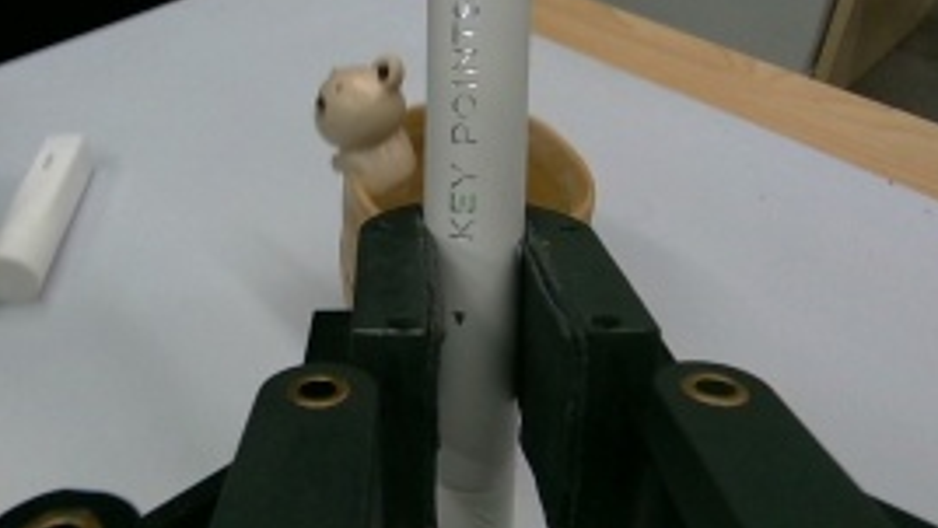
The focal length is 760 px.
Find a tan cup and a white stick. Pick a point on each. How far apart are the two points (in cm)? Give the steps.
Tan cup: at (558, 176), depth: about 23.1 cm
White stick: at (481, 281), depth: about 9.3 cm
Difference in the image plane: about 4.3 cm
Depth difference = 23.1 - 9.3 = 13.8 cm
Distance = sqrt(difference in the image plane^2 + depth difference^2) = sqrt(4.3^2 + 13.8^2) = 14.5 cm
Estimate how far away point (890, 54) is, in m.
1.58
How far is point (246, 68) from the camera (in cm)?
43.2
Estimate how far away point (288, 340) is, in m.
0.28
